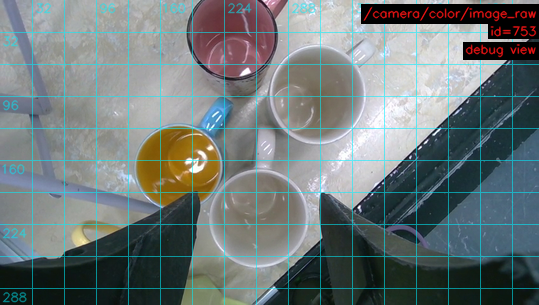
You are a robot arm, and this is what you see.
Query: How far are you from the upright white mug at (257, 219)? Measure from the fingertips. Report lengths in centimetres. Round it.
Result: About 24 cm
